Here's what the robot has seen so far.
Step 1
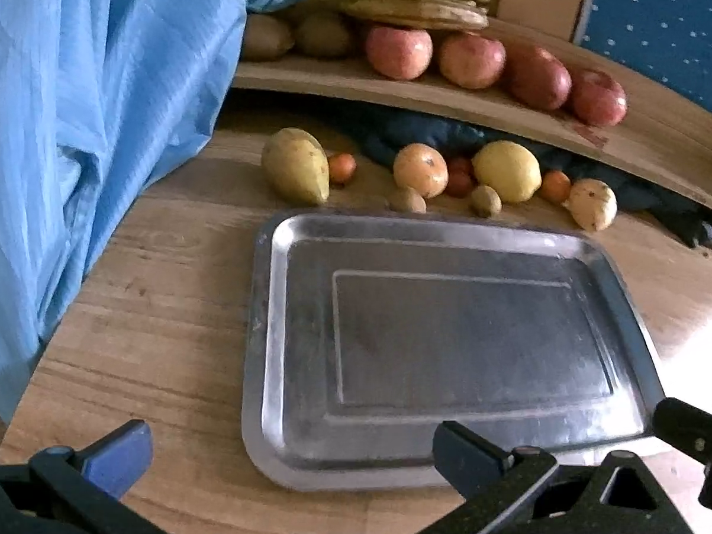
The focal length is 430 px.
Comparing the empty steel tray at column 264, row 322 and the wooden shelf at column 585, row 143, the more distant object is the wooden shelf.
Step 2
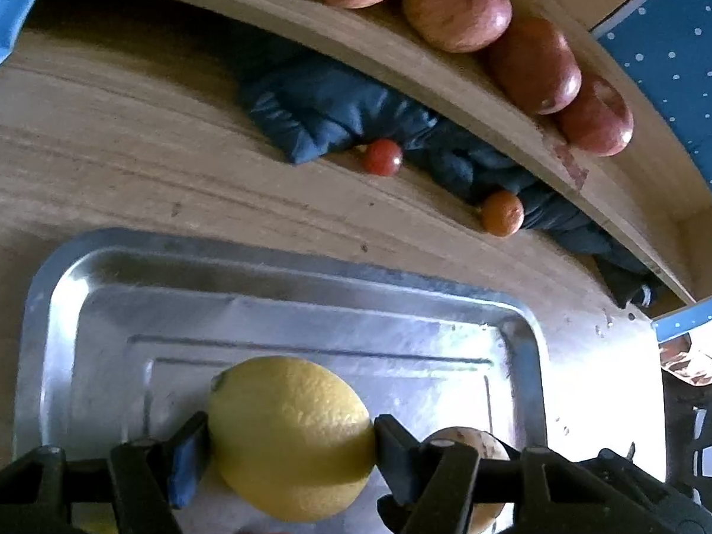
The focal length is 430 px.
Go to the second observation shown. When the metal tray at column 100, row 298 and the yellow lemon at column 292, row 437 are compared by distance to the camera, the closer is the yellow lemon.
